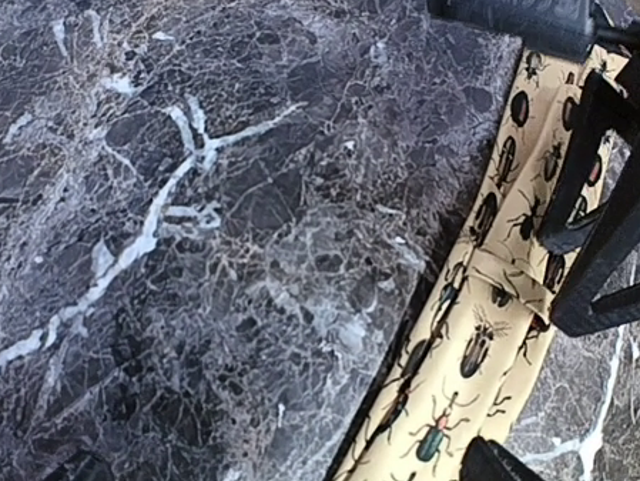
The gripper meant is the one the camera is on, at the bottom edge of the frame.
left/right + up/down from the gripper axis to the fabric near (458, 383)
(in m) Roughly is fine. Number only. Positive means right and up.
0.06, -0.04
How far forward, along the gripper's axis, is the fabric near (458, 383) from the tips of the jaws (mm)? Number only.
65
